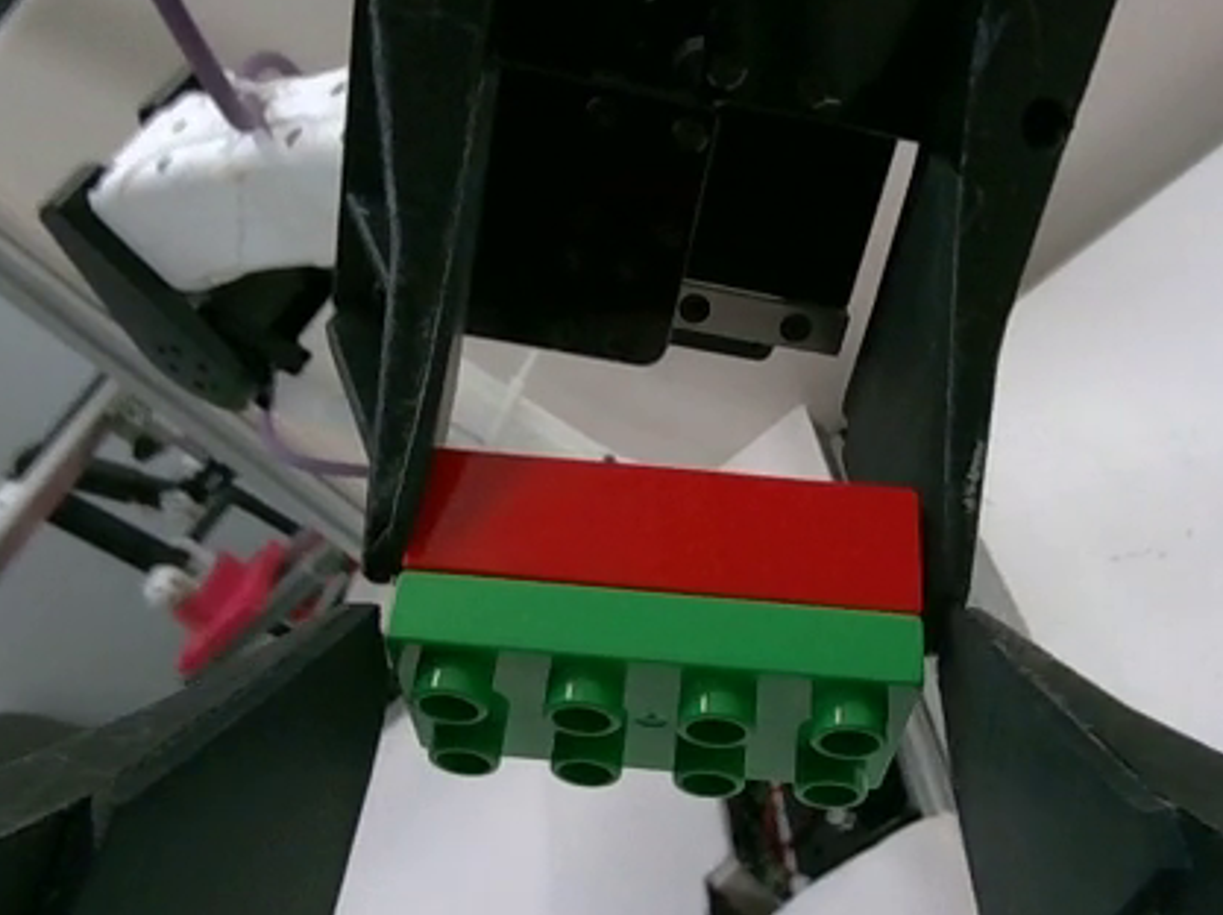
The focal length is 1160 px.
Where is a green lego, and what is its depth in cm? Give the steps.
Position in the image: (590, 681)
Endpoints: (396, 668), (907, 715)
Span in pixels = √((907 − 396)² + (715 − 668)²) = 513 px
Real span ≈ 6.1 cm
Depth = focal length × real span ÷ span in pixels = 1160 × 6.1 ÷ 513 = 13.8 cm
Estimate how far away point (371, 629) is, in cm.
14.2
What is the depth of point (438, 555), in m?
0.138
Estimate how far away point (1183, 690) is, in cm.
49.0
